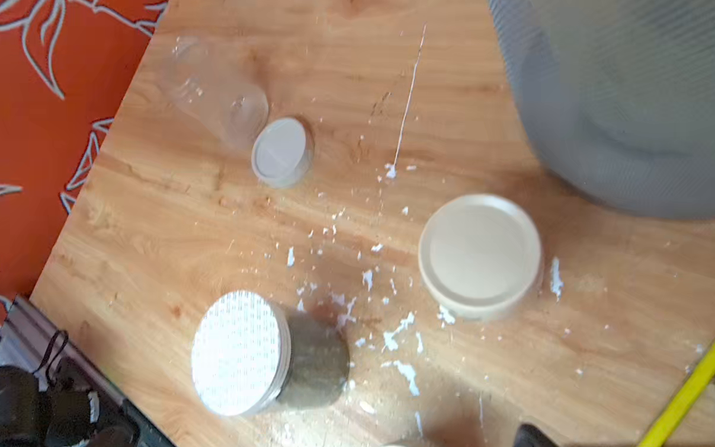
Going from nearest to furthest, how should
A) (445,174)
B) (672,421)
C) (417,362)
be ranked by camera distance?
(672,421) → (417,362) → (445,174)

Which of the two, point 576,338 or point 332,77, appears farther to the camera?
point 332,77

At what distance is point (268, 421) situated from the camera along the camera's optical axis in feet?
1.30

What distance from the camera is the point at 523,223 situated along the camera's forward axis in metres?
0.28

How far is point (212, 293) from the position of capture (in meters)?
0.47

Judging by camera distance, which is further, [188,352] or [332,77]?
[332,77]

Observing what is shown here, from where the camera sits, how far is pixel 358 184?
0.44m

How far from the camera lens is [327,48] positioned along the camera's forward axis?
0.52 metres

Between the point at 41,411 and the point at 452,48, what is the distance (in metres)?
0.60

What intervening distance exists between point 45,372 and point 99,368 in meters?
0.11

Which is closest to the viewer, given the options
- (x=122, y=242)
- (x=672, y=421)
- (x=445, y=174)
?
(x=672, y=421)

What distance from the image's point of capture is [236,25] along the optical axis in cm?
61.6

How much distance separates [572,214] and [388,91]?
224 mm

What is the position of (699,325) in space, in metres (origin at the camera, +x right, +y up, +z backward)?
(0.229, -0.065, -0.294)

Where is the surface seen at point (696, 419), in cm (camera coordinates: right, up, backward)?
(21.8, -11.9, -28.1)

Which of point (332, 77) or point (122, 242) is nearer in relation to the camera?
point (332, 77)

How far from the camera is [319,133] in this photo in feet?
1.58

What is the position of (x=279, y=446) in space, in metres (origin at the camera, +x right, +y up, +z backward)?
(-0.079, -0.203, -0.384)

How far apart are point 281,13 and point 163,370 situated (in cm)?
48.6

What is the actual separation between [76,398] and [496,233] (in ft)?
1.72

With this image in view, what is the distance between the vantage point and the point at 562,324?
0.33 m

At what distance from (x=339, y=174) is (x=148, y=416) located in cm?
35.3

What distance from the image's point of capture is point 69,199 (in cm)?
69.6
